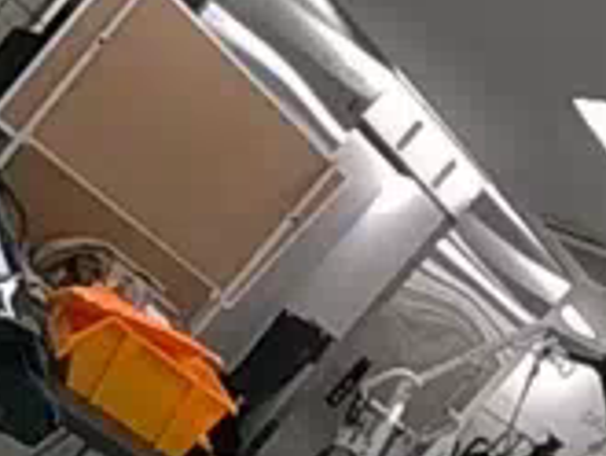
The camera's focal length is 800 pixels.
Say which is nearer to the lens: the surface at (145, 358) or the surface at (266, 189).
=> the surface at (145, 358)
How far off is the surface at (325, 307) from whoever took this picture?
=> 5.55 m
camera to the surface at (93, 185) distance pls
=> 3.70 m
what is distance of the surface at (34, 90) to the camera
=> 3.54 m
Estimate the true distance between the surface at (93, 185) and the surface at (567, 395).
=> 3.78 m
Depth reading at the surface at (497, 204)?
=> 5.78 m
